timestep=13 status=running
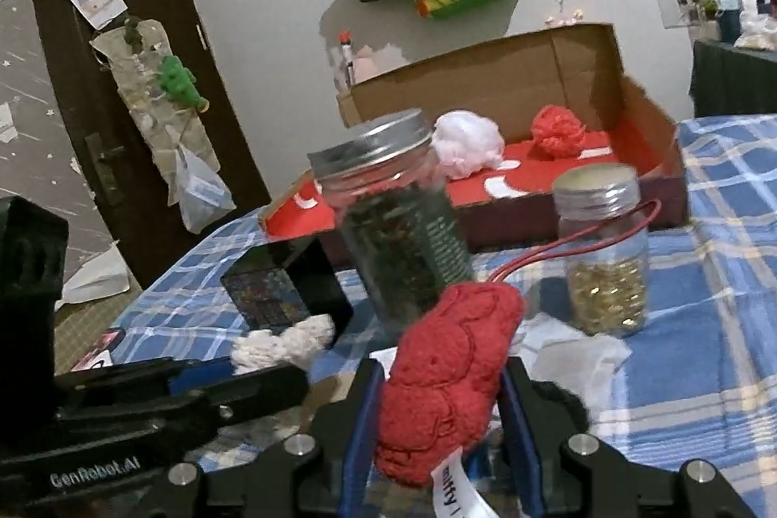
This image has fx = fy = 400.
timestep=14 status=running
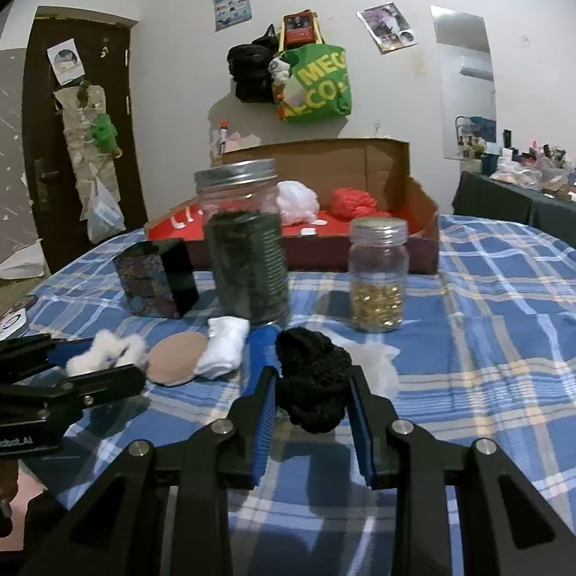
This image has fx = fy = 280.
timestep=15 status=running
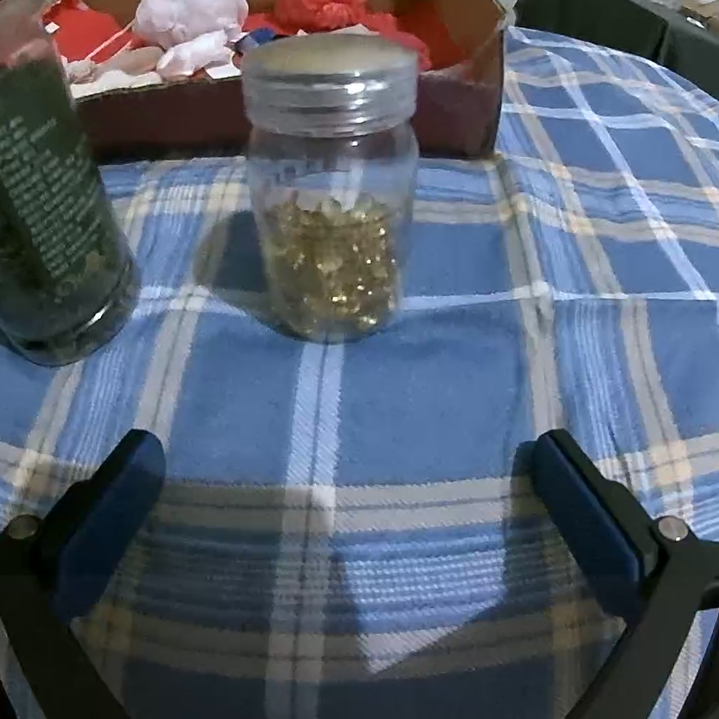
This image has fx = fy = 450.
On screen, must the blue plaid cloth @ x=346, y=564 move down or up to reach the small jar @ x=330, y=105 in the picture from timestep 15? up
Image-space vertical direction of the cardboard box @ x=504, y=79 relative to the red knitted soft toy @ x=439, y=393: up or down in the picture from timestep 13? up
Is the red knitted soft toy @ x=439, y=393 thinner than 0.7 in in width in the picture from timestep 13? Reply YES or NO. NO
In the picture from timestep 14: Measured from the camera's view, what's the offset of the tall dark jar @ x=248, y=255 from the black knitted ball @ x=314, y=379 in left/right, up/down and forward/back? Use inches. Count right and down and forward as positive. [-1.7, -2.3, 3.1]
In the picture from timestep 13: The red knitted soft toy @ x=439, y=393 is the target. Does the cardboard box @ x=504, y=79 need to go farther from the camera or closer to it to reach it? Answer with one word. closer
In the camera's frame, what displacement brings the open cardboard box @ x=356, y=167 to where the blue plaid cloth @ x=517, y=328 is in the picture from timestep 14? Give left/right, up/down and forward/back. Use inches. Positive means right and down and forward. [3.2, 10.4, -11.3]
